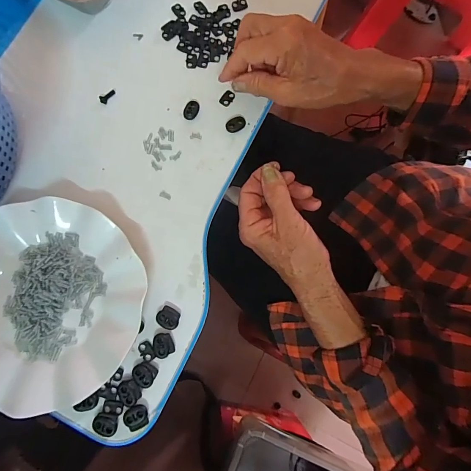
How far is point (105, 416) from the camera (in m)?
0.289
